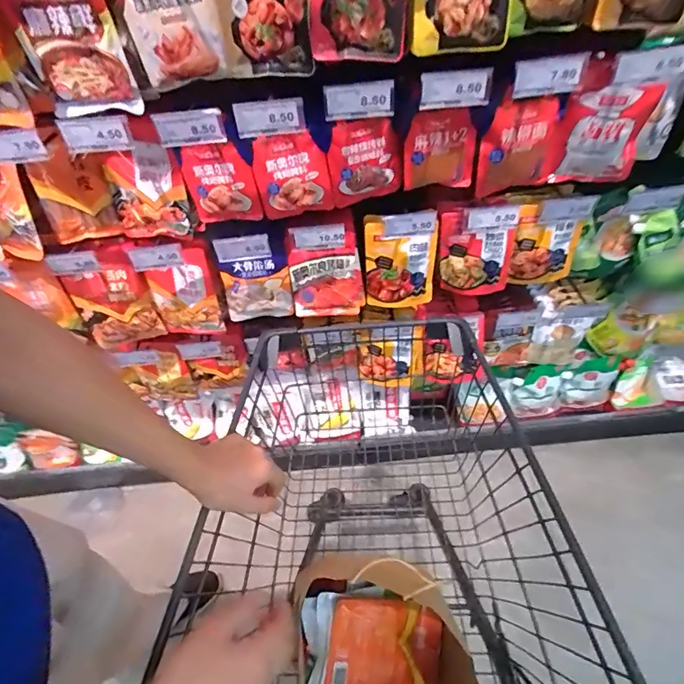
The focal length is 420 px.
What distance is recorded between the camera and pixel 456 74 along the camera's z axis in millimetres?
622

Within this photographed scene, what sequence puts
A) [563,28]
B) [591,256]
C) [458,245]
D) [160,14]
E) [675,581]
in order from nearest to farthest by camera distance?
[160,14]
[563,28]
[458,245]
[591,256]
[675,581]

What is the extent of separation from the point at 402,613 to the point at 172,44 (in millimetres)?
911

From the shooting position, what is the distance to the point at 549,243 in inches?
35.85

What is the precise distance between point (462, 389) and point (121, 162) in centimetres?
96.8

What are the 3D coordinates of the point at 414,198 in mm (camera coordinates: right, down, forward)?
(157, -312, 921)

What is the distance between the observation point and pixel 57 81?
0.662 metres

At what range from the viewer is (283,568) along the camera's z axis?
78.7 centimetres

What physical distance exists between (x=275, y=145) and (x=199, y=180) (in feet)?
0.500

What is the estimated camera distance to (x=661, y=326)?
3.989ft

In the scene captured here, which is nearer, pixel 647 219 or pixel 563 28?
pixel 563 28

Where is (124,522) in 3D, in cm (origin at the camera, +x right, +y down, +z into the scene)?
(-66.8, 55.4, 130.0)

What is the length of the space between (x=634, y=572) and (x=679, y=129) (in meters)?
1.218

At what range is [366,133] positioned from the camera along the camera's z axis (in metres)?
0.708

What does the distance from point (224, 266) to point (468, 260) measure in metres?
0.517

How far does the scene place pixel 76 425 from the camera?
38.7cm

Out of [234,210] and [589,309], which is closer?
[234,210]

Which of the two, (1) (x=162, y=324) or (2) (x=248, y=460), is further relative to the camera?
(1) (x=162, y=324)

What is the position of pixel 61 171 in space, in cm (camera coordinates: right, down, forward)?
(-51.9, -31.5, 78.4)

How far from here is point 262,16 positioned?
59.3 cm

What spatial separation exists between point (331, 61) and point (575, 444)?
1.339 m

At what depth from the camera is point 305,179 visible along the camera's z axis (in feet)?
2.469

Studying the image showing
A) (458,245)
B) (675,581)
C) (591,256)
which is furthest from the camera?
(675,581)
